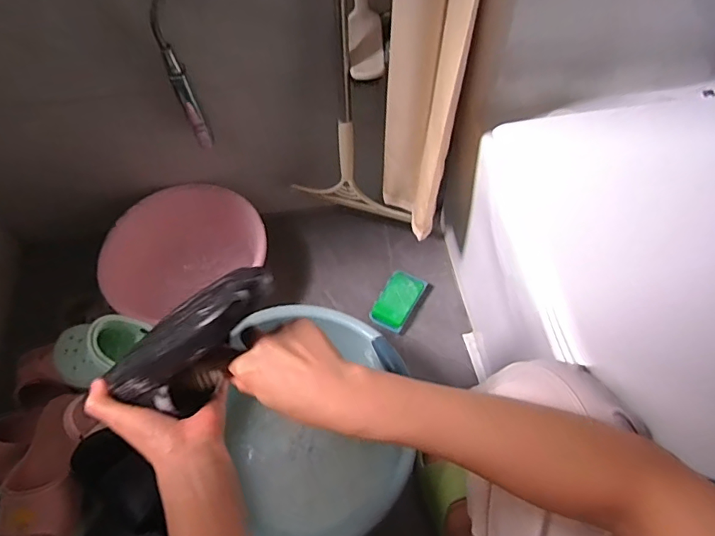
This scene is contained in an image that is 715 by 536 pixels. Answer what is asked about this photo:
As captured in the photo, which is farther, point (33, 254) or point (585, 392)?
point (33, 254)

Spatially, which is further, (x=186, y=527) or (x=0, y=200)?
(x=0, y=200)

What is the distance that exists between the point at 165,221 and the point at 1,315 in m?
0.350

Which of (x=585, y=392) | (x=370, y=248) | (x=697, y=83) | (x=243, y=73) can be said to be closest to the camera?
(x=585, y=392)

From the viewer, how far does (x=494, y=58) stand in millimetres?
654

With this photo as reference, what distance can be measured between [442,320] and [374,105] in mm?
428

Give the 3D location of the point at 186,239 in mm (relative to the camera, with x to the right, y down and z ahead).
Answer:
(-353, -56, 1030)

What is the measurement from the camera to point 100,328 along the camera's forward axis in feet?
2.502

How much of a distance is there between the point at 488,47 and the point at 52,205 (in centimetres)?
85.9

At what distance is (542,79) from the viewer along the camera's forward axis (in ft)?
2.298

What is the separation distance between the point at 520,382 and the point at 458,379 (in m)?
0.492

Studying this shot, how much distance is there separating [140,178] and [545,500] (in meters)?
0.925

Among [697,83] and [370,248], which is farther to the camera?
[370,248]

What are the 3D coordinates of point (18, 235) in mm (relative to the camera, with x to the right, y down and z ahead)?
(-674, -62, 998)

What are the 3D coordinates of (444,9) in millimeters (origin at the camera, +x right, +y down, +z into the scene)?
(100, -293, 578)

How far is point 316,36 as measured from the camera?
803 mm

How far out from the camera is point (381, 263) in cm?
102.3

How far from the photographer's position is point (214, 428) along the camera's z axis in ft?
1.367

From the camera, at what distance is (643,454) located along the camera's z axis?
32.3 centimetres

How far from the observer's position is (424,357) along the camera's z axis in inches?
36.49

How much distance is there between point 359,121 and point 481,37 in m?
0.238

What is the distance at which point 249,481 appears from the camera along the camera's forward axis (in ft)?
2.617

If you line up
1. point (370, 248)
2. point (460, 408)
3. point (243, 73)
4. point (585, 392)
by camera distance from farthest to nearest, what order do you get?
point (370, 248), point (243, 73), point (585, 392), point (460, 408)
